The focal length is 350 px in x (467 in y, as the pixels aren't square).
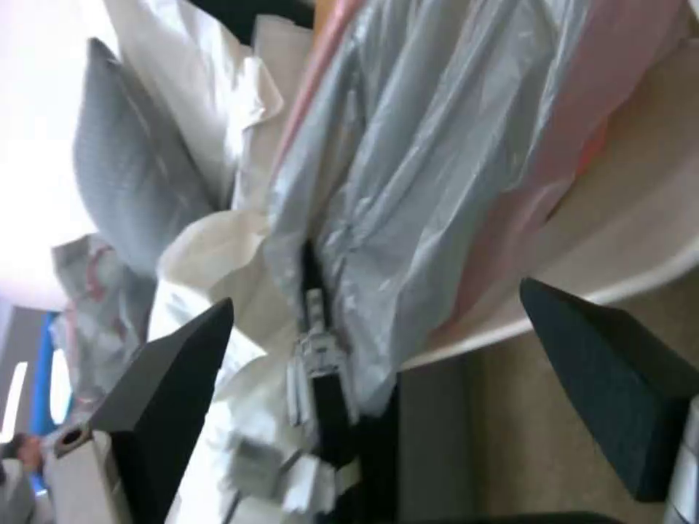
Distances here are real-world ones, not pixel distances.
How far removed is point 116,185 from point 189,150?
0.140 meters

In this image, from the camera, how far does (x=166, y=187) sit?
0.638 metres

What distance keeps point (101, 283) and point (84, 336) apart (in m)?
0.110

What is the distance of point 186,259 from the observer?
0.426 meters

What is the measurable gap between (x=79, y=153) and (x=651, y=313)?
983 millimetres

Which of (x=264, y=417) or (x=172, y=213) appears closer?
(x=264, y=417)

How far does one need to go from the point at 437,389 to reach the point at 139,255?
0.628m

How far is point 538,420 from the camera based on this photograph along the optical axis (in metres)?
0.622

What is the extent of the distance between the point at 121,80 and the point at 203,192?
19.5cm

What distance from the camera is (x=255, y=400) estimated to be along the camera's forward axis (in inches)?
19.42

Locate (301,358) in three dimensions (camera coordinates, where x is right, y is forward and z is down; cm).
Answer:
(-3.5, 26.0, 5.2)

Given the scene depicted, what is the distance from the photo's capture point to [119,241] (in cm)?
70.5

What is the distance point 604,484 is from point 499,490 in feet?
0.676

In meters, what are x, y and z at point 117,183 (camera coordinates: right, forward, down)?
(-0.425, 0.644, -0.109)

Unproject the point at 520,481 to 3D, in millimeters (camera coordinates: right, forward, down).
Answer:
(313, 643, 299)

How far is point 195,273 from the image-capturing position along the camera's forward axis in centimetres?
41.8

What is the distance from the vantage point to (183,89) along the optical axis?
675 mm

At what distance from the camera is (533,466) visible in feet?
2.048

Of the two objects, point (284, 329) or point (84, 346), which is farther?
point (84, 346)

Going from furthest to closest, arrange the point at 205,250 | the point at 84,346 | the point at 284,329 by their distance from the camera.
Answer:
the point at 84,346
the point at 284,329
the point at 205,250

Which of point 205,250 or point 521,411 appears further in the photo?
point 521,411

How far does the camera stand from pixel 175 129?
2.278ft

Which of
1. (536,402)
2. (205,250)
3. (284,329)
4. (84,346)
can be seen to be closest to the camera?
(205,250)
